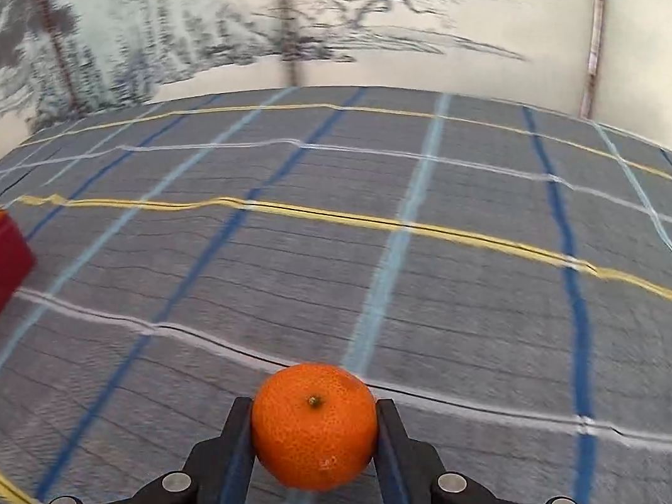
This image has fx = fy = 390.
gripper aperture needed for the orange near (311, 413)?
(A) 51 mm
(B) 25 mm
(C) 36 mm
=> C
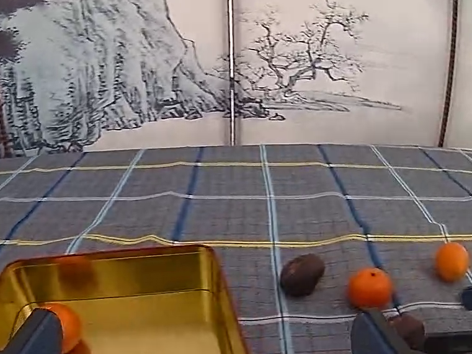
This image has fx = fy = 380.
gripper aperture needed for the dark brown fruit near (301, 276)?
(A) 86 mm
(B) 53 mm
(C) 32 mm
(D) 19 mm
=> C
